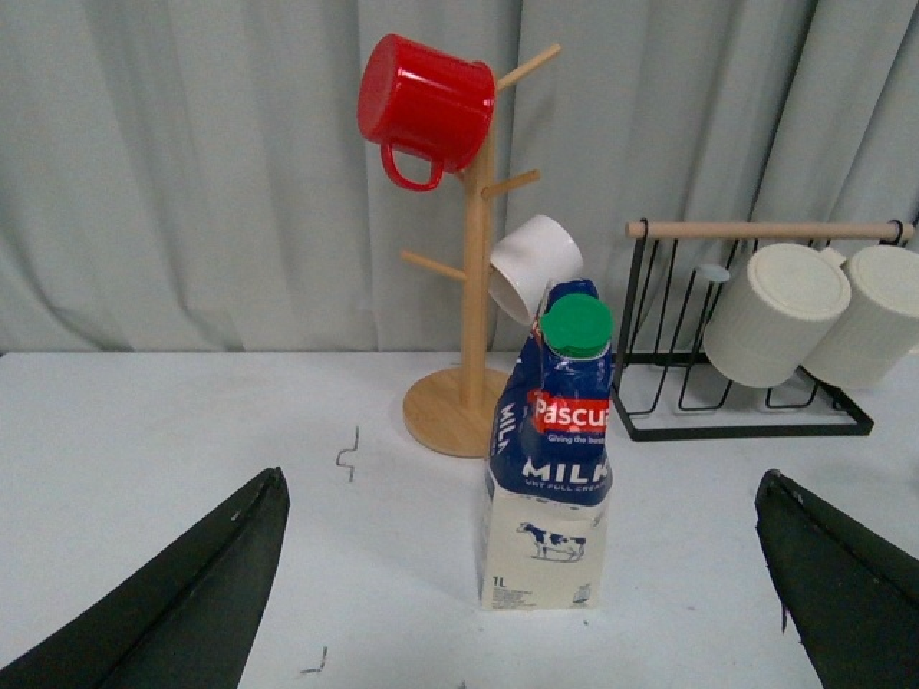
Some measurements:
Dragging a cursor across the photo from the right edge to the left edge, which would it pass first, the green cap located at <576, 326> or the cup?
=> The green cap.
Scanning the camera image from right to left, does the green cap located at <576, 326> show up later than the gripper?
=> No.
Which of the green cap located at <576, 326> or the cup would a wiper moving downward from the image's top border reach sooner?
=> The cup.
